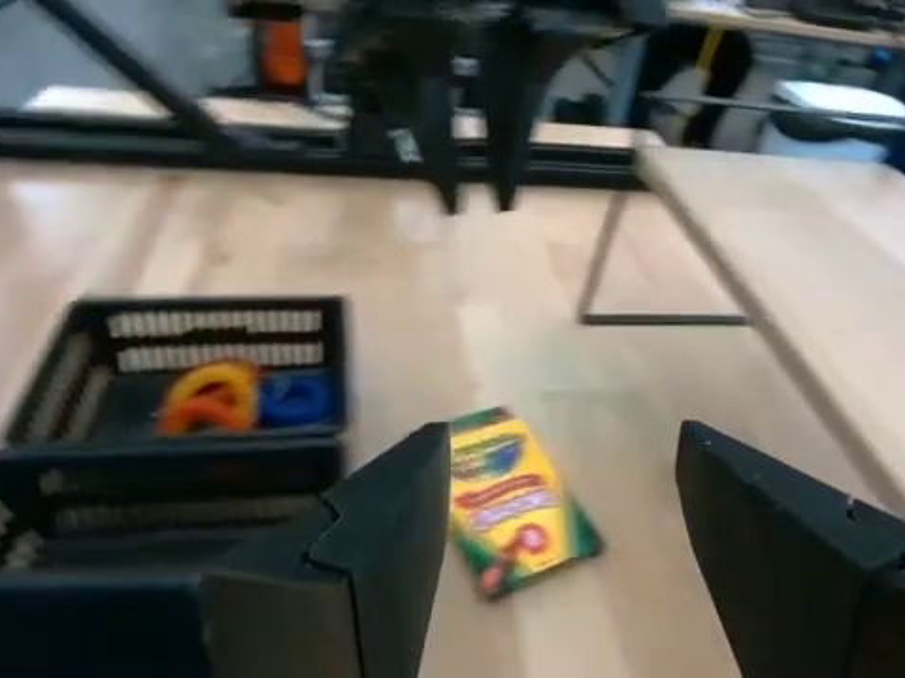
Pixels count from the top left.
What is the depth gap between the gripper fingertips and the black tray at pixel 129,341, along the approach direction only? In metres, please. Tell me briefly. Approximately 0.25 meters.
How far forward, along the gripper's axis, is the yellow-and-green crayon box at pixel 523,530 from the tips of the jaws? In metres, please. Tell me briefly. Looks like 0.18 meters.
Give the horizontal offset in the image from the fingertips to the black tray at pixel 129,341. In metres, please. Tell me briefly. Maybe 0.24 meters left.
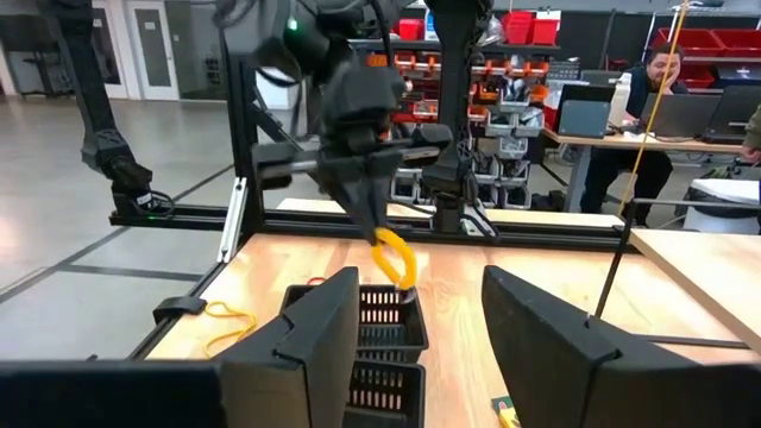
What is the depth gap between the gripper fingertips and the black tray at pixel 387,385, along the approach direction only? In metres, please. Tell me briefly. Approximately 0.18 meters.
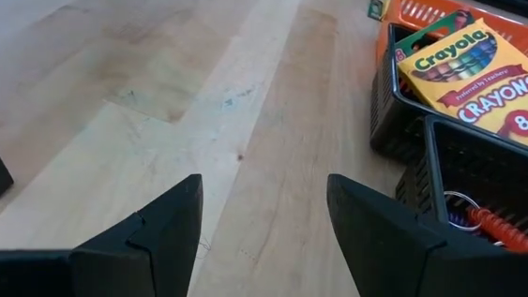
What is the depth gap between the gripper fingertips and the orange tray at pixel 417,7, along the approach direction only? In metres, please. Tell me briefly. Approximately 0.25 meters.
